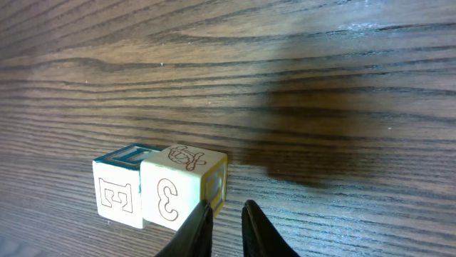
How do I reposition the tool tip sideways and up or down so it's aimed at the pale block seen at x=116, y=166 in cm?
Left 5.1 cm and up 1.0 cm

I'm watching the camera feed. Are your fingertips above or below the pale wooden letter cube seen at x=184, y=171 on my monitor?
Below

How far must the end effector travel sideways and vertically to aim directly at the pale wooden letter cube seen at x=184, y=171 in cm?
Left 1.7 cm and up 1.6 cm

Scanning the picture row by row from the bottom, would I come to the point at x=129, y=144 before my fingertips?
No

